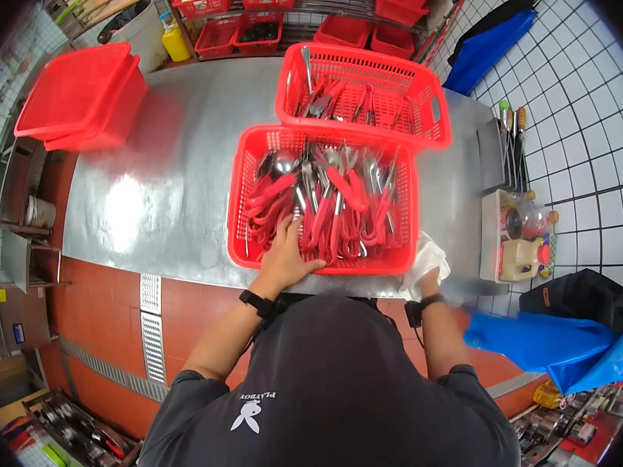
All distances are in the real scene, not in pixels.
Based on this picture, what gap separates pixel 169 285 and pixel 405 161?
156.8 cm

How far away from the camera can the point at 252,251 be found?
22.54 inches

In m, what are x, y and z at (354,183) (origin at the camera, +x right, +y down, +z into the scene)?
(0.090, -0.104, 0.489)

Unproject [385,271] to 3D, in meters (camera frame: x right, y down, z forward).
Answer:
(0.168, 0.086, 0.524)

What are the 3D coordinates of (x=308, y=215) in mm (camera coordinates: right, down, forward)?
(-6, -38, 525)

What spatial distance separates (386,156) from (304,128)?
0.228 meters

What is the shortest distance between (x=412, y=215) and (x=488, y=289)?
0.506 metres

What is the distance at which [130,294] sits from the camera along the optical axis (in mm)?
1359

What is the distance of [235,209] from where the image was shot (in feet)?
1.698

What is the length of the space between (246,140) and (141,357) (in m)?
1.872

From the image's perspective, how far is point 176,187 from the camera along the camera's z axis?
63.3 cm

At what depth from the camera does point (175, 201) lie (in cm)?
62.9

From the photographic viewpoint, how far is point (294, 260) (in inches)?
17.88

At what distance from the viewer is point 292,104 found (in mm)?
611

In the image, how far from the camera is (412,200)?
541 mm

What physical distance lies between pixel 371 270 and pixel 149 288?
159.9 cm

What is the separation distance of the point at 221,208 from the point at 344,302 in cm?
43.1

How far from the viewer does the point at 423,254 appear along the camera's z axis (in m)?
0.564
